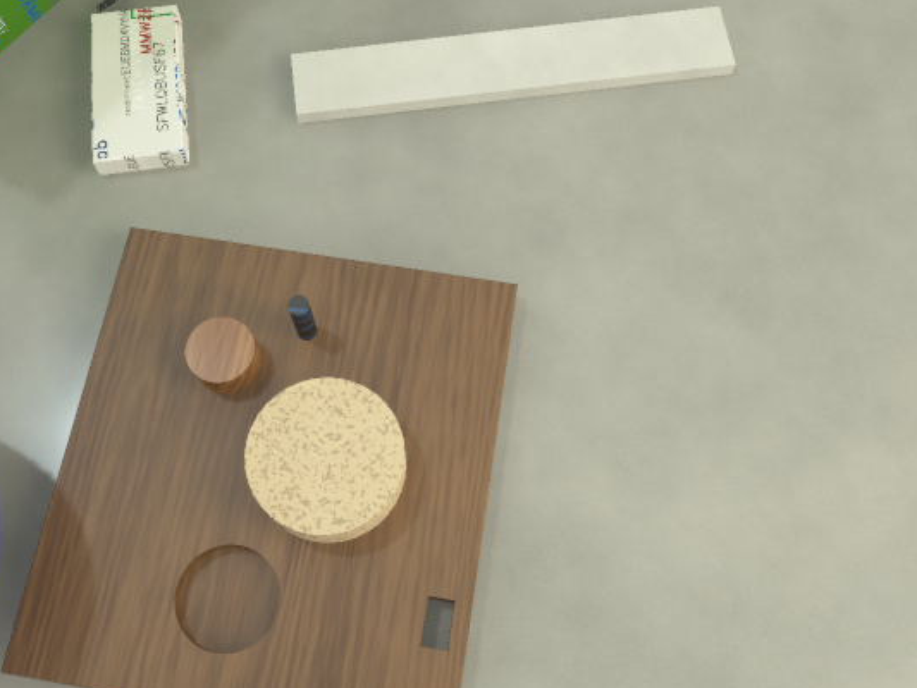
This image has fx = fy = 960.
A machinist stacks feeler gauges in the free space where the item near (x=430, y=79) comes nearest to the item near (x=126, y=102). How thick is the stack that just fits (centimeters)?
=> 4
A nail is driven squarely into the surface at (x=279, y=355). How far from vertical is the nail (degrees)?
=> 0
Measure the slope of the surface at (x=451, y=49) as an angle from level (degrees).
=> 0
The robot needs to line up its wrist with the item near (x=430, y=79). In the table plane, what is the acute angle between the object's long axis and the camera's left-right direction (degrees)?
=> 8
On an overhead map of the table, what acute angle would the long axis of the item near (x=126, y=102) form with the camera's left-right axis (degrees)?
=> 82
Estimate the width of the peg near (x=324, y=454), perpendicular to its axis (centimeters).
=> 5
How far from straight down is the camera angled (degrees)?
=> 19
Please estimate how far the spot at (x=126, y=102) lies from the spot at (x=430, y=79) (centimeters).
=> 12
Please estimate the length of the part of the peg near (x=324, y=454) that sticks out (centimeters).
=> 2
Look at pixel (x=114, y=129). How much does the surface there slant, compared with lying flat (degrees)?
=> 0
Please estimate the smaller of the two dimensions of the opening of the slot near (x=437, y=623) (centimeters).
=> 1
